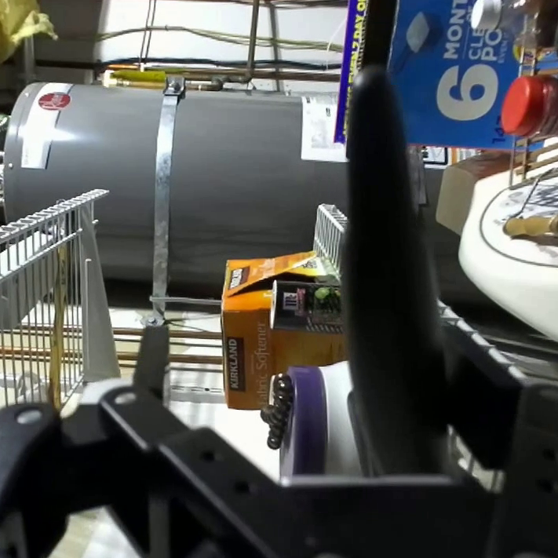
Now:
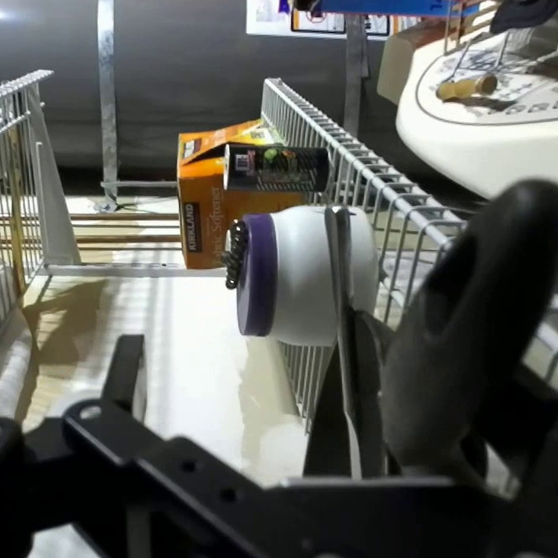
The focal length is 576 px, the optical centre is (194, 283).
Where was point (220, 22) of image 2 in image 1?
[275, 148]
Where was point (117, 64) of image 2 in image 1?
[173, 184]
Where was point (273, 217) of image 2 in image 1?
[323, 371]
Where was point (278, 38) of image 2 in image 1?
[333, 163]
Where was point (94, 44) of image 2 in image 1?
[152, 165]
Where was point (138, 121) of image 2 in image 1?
[190, 238]
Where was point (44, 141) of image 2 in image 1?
[93, 258]
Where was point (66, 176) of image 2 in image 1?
[116, 289]
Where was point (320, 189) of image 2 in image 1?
hidden
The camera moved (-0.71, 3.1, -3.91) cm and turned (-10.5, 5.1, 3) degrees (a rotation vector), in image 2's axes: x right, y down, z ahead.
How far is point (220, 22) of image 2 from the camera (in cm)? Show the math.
Same point in image 1: (275, 148)
Lens distortion: small
Corrected for the turn = (275, 148) rotated by (10.5, -5.1, -3) degrees = (216, 29)
Disparity in y = 29 − 22 = 7 px, too small to triangulate
Depth ≈ 119.6 cm
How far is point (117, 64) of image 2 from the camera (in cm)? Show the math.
Same point in image 1: (173, 184)
Lens distortion: small
Corrected for the turn = (173, 184) rotated by (10.5, -5.1, -3) degrees = (110, 72)
Disparity in y = 72 − 64 = 8 px, too small to triangulate
Depth ≈ 120.1 cm
